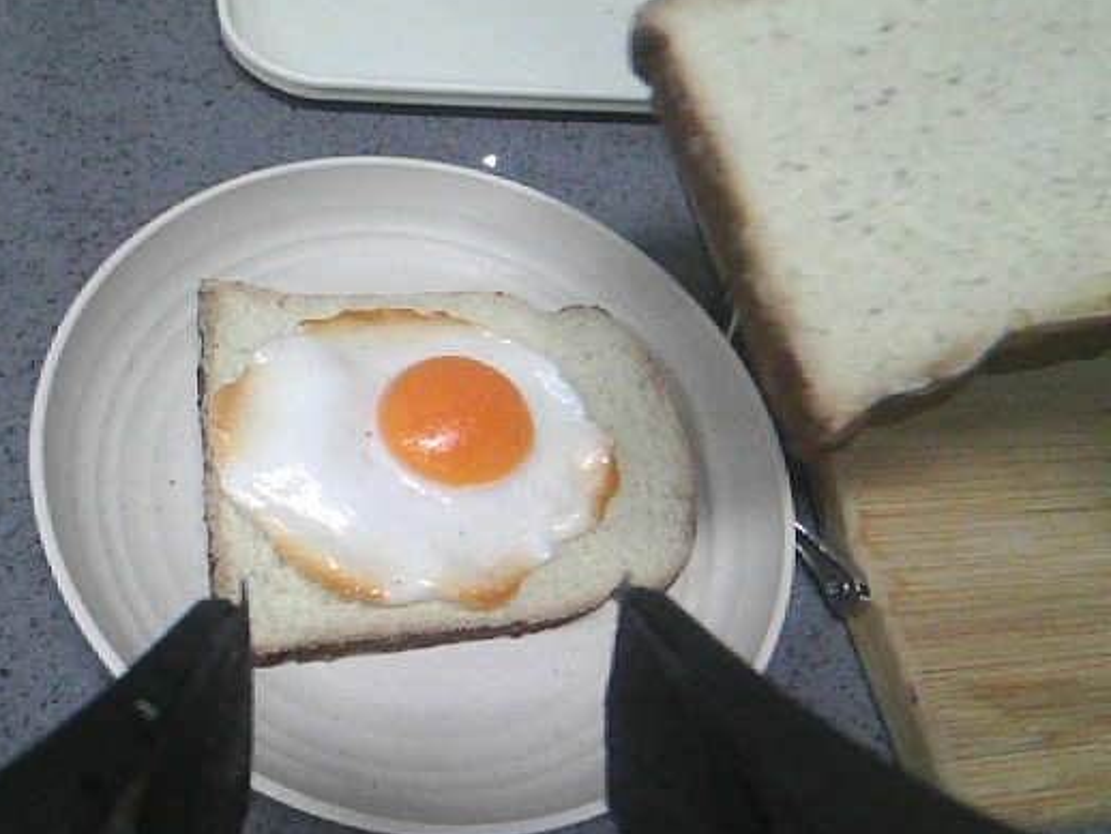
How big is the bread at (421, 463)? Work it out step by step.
Real span ≈ 13.5 cm
Opposite edges: (205, 474), (692, 451)
Apparent span = √((692 - 205)² + (474 - 451)²) = 488 px
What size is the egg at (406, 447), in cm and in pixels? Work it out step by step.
Real span ≈ 8.9 cm
Opposite edges: (299, 328), (524, 578)
Apparent span = √((524 - 299)² + (578 - 328)²) = 336 px
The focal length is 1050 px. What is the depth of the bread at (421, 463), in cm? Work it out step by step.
Distance from the camera = focal length × real span / apparent span = 1050 × 13.5 / 488 = 29.0 cm
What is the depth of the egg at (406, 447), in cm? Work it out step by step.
Distance from the camera = focal length × real span / apparent span = 1050 × 8.9 / 336 = 27.8 cm
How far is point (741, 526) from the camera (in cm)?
29.2
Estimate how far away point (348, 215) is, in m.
0.323
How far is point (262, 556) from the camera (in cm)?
25.2
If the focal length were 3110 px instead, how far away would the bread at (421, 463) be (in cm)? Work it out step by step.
Distance from the camera = focal length × real span / apparent span = 3110 × 13.5 / 488 = 86.0 cm
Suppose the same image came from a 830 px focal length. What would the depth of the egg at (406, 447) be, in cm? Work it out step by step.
Distance from the camera = focal length × real span / apparent span = 830 × 8.9 / 336 = 22.0 cm
